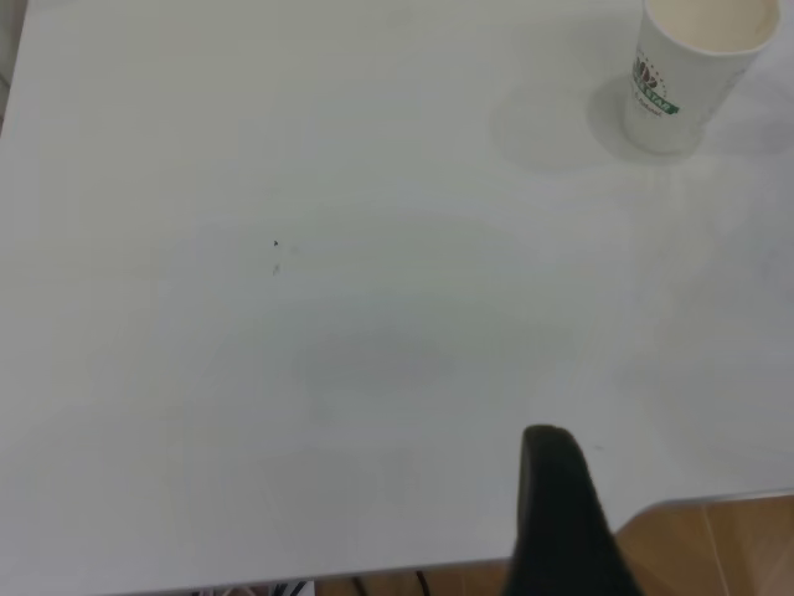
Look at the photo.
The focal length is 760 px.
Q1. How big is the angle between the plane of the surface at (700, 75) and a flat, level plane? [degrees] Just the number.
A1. 81

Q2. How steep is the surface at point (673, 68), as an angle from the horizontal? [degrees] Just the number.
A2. 83

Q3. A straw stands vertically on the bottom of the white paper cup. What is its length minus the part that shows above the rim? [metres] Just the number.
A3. 0.107

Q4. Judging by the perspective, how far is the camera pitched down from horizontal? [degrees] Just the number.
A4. 64

